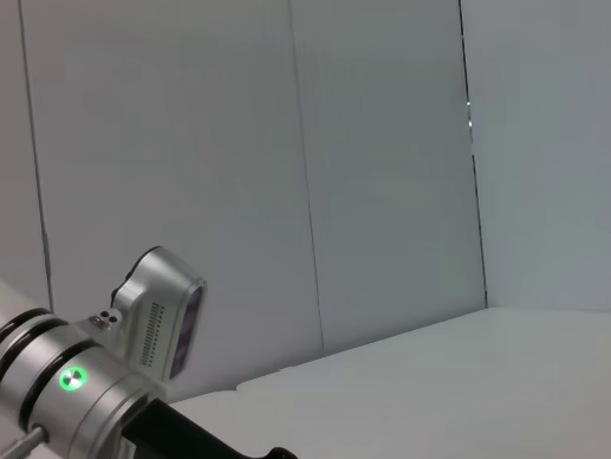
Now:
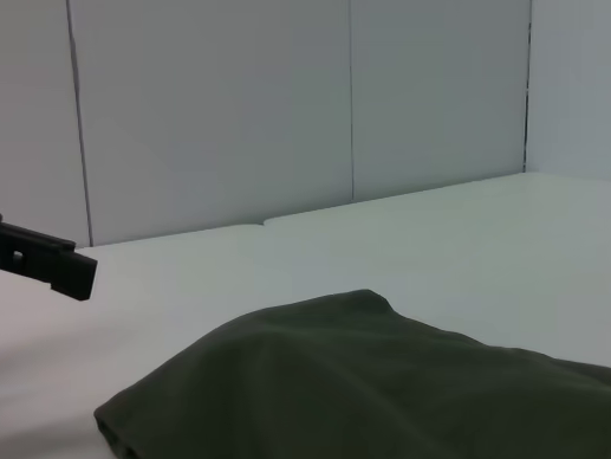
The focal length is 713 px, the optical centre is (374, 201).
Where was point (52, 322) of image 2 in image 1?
out of view
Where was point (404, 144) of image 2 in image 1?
[369, 290]
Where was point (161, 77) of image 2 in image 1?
[130, 253]
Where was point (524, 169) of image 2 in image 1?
[486, 304]
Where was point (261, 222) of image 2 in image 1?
[235, 388]
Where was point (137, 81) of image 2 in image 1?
[107, 259]
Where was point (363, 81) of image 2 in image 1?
[324, 234]
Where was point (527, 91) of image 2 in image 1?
[480, 227]
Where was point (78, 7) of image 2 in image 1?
[49, 197]
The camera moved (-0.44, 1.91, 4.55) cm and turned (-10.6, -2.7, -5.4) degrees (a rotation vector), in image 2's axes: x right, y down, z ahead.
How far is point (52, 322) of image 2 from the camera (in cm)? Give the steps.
Same point in image 1: out of view, so can't triangulate
Depth by eye ≈ 57.7 cm
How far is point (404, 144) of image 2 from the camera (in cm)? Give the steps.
Same point in image 1: (369, 290)
Lens distortion: small
Without the rotation = (369, 290) rotated by (10.6, 2.7, 5.4) degrees = (400, 158)
Parallax in y = 158 - 144 = 14 px
Pixels from centre = 158 - 201 = -43 px
Depth = (focal length · move down - pixels from centre · move ahead) / parallax = (713 · 1.91 - (-43) · 4.55) / 14 = (1361.83 - (-195.65)) / 14 = 1557.48 / 14 = 111.2 cm
